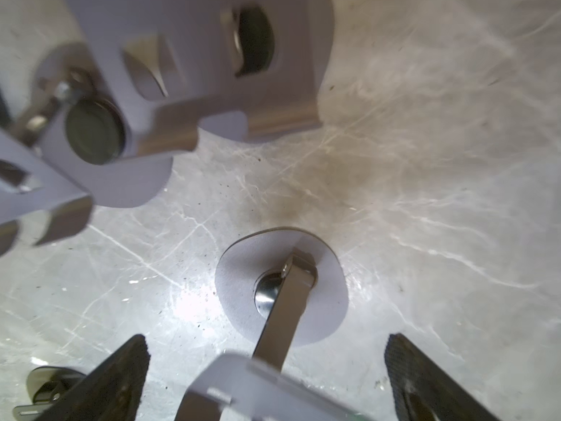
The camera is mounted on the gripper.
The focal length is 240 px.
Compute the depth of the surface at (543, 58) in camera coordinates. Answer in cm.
11.4
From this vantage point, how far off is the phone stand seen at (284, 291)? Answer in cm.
12.8
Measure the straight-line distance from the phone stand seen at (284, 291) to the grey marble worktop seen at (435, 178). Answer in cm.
9.4
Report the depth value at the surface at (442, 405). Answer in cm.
6.9
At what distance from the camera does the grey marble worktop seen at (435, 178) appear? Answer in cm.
13.2
